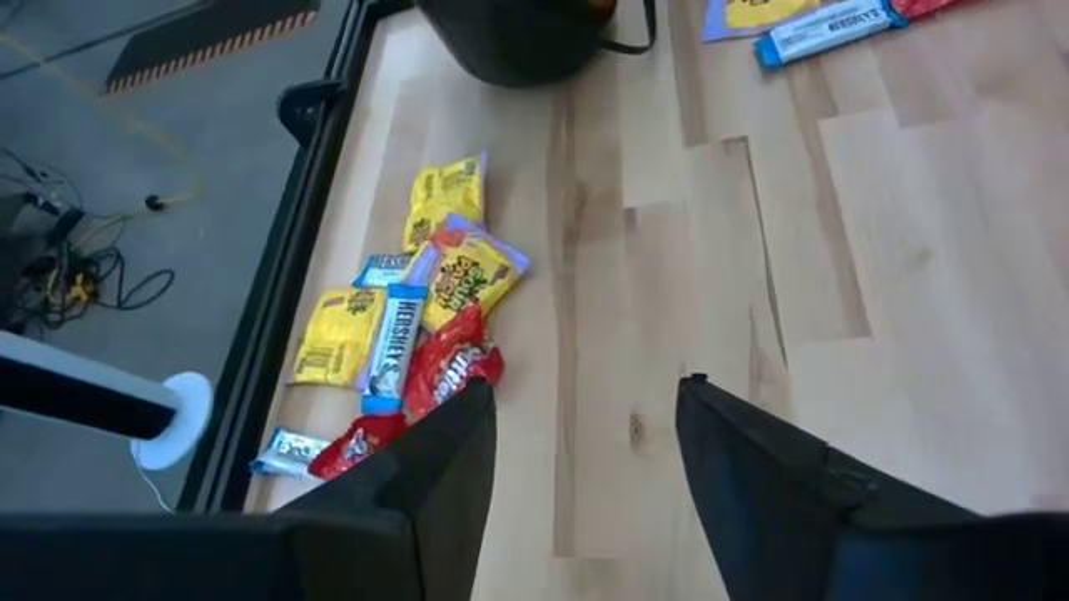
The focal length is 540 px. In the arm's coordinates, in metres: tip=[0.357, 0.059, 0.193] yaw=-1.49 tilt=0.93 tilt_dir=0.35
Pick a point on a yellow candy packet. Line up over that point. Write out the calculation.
Yellow candy packet: pixel (465, 264)
Where the gripper would land: (697, 534)
Error right in the picture ≈ -0.132 m
Error up in the picture ≈ 0.182 m
Picture right, in the arm's axes = (cos(yaw), sin(yaw)) = (cos(-1.49), sin(-1.49)) = (0.081, -0.997)
Picture up, in the arm's axes = (-sin(yaw), cos(yaw)) = (0.997, 0.081)
Move = error right × picture right + error up × picture up = -0.132 × (0.081, -0.997) + 0.182 × (0.997, 0.081) = (0.171, 0.146) m
Target = tip + move = (0.357, 0.059) + (0.171, 0.146) = (0.528, 0.205) m
Distance to move = √(0.171² + 0.146²) = 0.225 m
Lined up to begin with (within 0.02 m)? 0.225 ≥ 0.02, so no
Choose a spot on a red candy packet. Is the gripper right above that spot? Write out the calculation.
Red candy packet: pixel (458, 356)
Where the gripper would land: (697, 534)
Error right in the picture ≈ -0.131 m
Error up in the picture ≈ 0.110 m
Picture right, in the arm's axes = (cos(yaw), sin(yaw)) = (cos(-1.49), sin(-1.49)) = (0.081, -0.997)
Picture up, in the arm's axes = (-sin(yaw), cos(yaw)) = (0.997, 0.081)
Move = error right × picture right + error up × picture up = -0.131 × (0.081, -0.997) + 0.110 × (0.997, 0.081) = (0.099, 0.140) m
Target = tip + move = (0.357, 0.059) + (0.099, 0.140) = (0.456, 0.199) m
Distance to move = √(0.099² + 0.140²) = 0.171 m
Lined up (within 0.02 m)? 0.171 ≥ 0.02, so no
